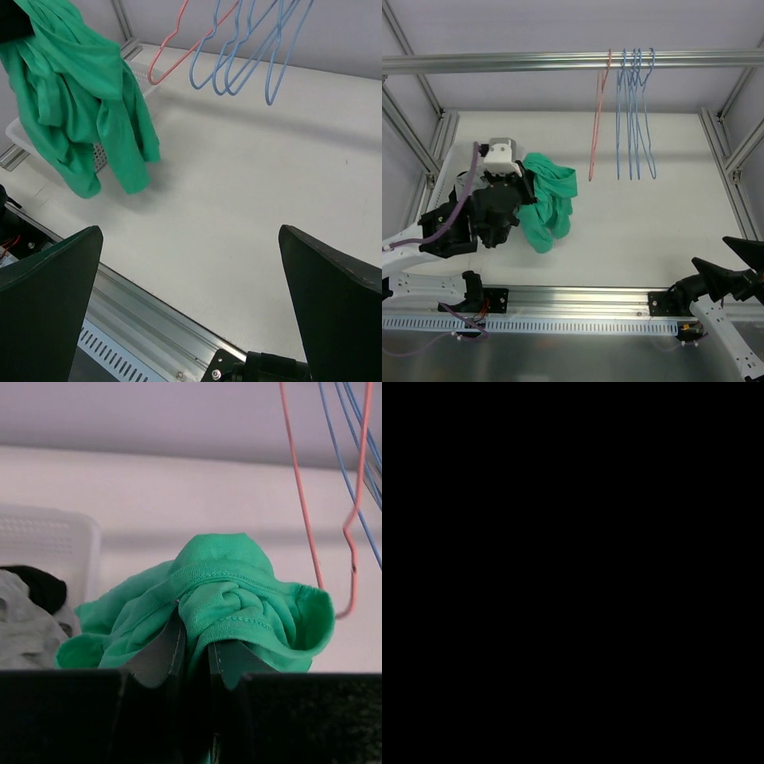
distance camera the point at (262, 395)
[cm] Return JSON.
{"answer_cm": 65.3}
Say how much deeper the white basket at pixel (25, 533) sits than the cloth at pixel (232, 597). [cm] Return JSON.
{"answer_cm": 36.6}
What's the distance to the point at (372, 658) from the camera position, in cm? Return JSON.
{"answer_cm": 56.2}
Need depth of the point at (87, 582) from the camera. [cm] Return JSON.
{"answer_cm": 42.4}
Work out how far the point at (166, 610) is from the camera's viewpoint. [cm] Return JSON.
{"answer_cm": 13.4}
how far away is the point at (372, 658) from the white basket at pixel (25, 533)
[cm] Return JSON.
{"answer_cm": 63.6}
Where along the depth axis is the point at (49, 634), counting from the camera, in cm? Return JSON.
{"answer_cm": 39.1}
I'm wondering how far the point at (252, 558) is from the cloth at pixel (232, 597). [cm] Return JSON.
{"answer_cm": 3.2}
